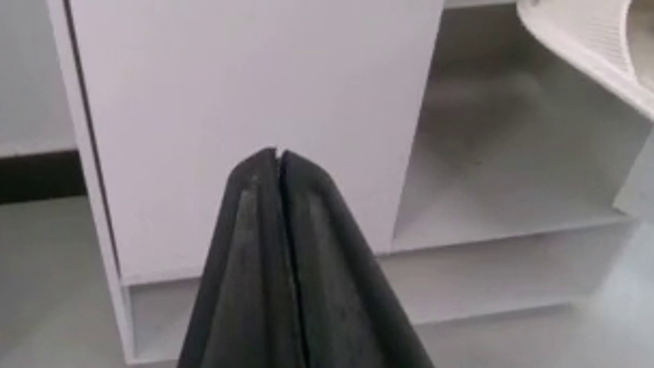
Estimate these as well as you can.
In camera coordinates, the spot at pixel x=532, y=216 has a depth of 705 mm.
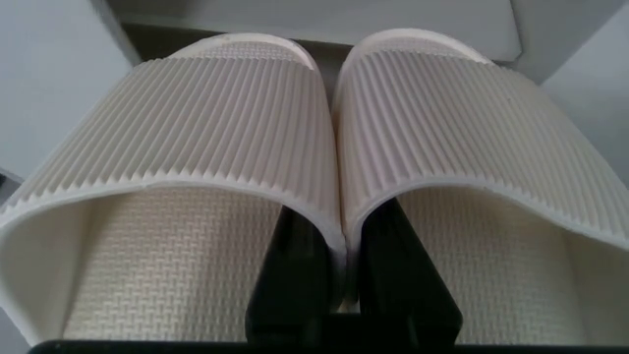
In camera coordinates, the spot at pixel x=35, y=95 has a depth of 189 mm.
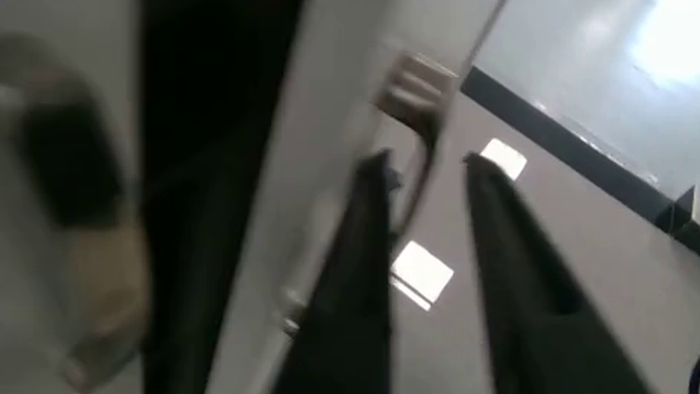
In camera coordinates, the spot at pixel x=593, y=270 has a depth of 1097 mm.
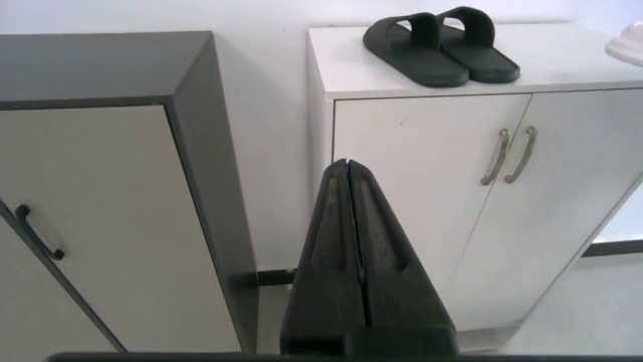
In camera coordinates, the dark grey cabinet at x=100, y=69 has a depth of 395 mm.
